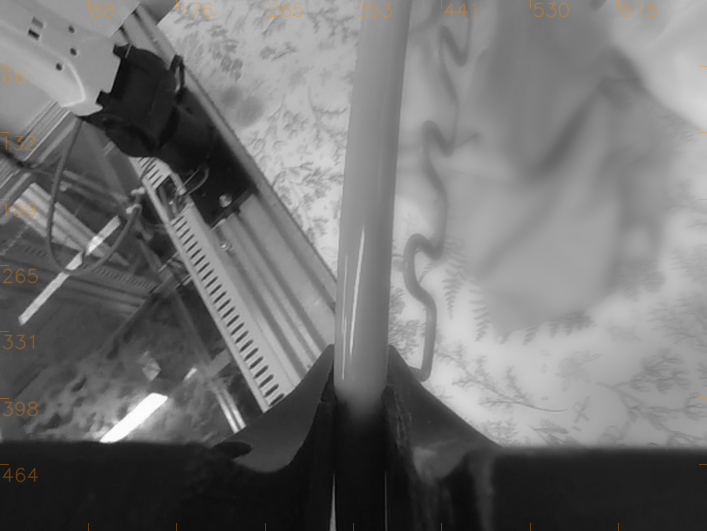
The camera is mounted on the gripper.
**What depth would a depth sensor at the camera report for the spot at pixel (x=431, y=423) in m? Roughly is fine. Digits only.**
0.09

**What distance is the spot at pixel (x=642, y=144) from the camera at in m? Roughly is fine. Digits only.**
0.37

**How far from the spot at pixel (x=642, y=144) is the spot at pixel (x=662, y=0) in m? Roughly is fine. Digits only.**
0.13

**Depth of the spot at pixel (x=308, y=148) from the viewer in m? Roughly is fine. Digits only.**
0.54

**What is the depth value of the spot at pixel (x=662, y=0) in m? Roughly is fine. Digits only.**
0.40

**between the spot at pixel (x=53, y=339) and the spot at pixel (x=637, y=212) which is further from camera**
spot at pixel (x=53, y=339)

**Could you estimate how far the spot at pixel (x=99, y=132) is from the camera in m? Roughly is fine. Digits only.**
0.72

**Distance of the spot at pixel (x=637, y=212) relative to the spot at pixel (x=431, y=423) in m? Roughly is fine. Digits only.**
0.35

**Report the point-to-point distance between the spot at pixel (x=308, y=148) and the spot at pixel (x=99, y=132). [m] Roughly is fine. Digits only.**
0.37

